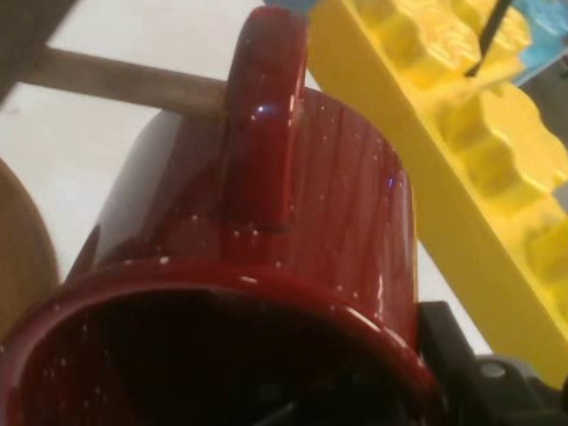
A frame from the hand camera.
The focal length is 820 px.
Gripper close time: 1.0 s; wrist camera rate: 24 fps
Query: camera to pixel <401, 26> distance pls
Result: ~78.6 cm
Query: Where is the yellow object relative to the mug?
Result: Next to it, on the right
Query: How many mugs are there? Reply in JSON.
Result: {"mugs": 1}
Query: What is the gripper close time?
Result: The gripper close time is 1.0 s.
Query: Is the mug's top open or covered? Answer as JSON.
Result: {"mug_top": "open"}
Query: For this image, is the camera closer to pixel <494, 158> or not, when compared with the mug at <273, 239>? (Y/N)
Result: N
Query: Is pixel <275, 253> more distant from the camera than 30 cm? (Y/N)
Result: N
